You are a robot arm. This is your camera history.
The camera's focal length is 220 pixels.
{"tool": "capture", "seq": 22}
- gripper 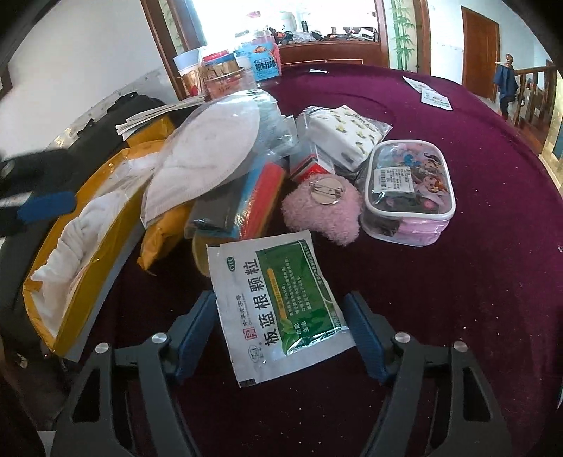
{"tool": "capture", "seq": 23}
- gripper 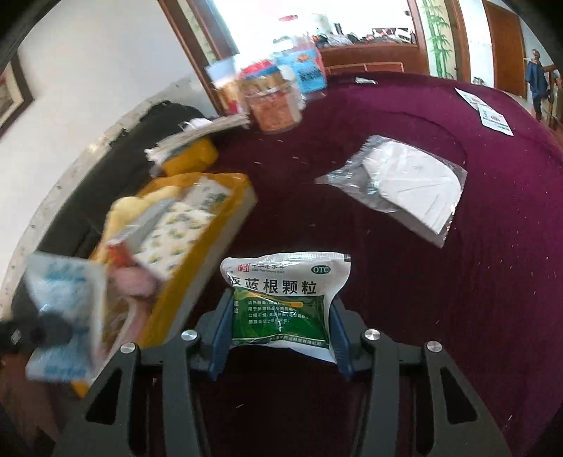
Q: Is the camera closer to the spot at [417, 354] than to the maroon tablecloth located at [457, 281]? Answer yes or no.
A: Yes
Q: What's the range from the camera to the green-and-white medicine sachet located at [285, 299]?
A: 0.112 metres
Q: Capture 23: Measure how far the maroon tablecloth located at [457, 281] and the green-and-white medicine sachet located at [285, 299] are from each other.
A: 0.126 metres
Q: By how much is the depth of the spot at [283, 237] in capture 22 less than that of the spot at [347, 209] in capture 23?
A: 0.052 metres
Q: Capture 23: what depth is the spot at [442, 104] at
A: 0.276 metres
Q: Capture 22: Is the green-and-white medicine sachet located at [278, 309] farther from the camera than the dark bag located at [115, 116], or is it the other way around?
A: The dark bag
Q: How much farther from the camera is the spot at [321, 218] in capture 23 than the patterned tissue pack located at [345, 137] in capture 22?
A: 0.040 metres
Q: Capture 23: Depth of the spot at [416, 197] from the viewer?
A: 0.165 metres
